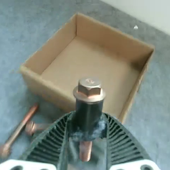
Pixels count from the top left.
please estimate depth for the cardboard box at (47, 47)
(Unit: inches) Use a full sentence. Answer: The estimated depth of the cardboard box at (47, 47) from the camera is 9.9 inches.
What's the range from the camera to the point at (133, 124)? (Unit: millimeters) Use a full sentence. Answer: In camera coordinates, the point at (133, 124) has a depth of 240 millimeters.
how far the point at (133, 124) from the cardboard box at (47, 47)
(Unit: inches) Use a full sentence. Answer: Measured in 3D, the distance from the point at (133, 124) to the cardboard box at (47, 47) is 7.0 inches.
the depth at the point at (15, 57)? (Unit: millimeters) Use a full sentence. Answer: Along the camera's viewing axis, the point at (15, 57) is 291 millimeters out.
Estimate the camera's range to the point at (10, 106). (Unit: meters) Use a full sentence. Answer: From the viewpoint of this photo, the point at (10, 106) is 0.245 meters away.
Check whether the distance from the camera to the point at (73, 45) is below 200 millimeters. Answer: no
